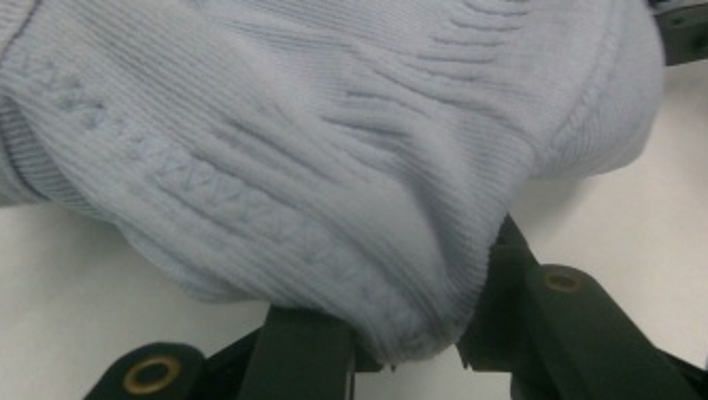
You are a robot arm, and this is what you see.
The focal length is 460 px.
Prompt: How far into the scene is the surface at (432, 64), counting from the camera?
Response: approx. 84 mm

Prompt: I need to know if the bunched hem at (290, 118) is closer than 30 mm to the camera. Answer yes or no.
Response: no

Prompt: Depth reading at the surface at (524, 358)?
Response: approx. 74 mm

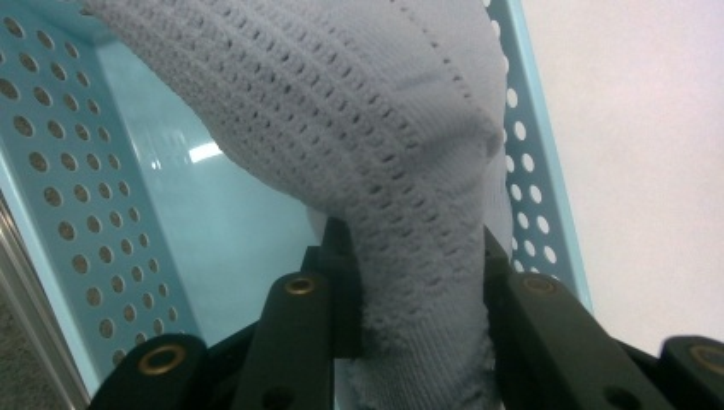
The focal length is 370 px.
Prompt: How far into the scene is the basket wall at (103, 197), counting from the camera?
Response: approx. 179 mm

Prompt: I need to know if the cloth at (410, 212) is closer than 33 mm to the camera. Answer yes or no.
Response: no

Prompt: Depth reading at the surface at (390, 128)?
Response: approx. 73 mm

